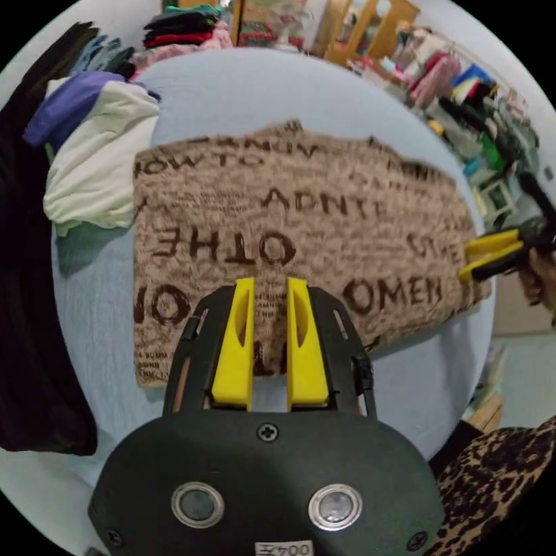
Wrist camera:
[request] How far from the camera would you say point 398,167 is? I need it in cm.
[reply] 29.8 cm
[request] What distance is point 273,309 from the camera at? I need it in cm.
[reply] 18.4 cm
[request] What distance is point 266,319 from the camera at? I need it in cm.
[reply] 18.1 cm
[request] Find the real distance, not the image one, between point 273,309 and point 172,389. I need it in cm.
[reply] 13.2 cm
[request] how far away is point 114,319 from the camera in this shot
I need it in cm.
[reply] 17.3 cm
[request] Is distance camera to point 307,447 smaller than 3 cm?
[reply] no
